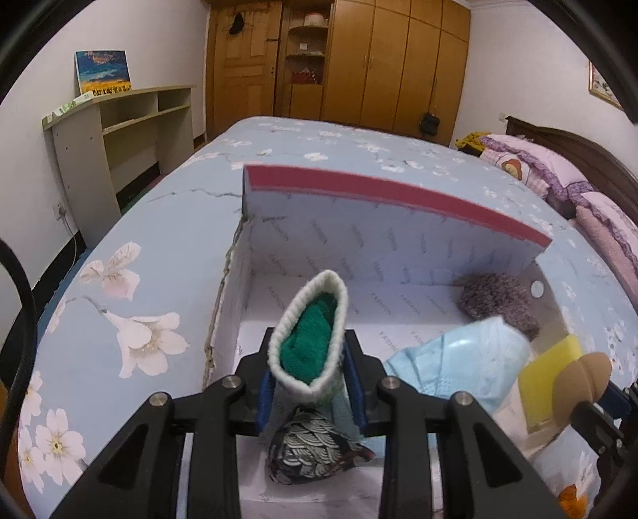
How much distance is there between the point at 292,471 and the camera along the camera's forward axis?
7.4 centimetres

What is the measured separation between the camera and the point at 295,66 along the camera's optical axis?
2166mm

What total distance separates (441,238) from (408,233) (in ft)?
0.098

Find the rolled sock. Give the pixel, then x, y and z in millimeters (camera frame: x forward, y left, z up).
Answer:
[309,339], at (95, 0, -27)

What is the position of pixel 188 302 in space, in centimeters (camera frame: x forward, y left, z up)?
(16.6, 8.9, -2.3)

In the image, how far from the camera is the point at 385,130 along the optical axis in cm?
233.9

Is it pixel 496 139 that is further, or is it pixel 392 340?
pixel 496 139

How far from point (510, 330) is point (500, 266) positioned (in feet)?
0.304

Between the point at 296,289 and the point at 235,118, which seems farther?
the point at 235,118

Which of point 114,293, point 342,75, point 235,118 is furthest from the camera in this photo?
point 235,118

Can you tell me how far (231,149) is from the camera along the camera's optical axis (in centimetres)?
51.2

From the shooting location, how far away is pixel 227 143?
0.579m

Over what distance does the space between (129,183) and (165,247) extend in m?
1.735

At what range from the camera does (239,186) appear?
1.099 feet

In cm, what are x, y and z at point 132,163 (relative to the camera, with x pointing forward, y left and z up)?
(130.7, 127.9, 79.3)

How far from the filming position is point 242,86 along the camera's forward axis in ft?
7.635

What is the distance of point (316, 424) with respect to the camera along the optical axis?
0.097 m

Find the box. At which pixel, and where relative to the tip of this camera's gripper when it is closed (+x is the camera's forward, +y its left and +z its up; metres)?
[395, 196], offset (0.007, -0.053, 0.081)

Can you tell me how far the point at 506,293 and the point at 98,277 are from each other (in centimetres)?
37.4
